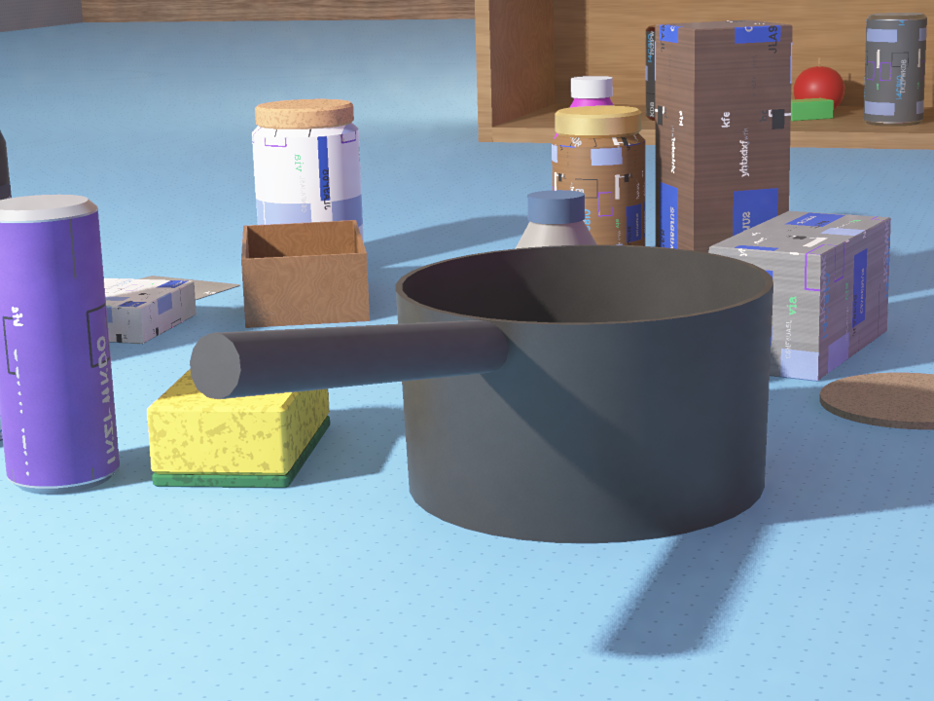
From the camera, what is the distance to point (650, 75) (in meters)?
1.973

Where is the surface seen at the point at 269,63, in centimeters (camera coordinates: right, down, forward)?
(-38.2, -55.3, 321.7)

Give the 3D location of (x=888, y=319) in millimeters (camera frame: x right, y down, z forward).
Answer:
(269, -20, 1063)

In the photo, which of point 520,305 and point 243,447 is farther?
point 520,305

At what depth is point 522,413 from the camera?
688 mm

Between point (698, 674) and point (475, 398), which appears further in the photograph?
point (475, 398)

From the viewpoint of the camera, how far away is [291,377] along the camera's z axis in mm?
564

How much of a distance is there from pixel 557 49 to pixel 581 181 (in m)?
1.147

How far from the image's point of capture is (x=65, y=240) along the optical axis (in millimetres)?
752

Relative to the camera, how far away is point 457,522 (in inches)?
28.42

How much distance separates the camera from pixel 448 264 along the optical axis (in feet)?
2.646

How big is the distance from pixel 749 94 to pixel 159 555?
0.518m

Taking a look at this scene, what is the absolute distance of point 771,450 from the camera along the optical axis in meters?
0.812

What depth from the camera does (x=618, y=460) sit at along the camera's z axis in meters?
0.688

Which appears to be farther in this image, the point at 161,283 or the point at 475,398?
the point at 161,283

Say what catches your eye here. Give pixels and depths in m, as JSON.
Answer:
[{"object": "can", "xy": [54, 347], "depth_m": 0.759}, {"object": "box", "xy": [819, 285], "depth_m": 0.914}]

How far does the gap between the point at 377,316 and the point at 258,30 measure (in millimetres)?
3290

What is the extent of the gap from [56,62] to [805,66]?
183.8 cm
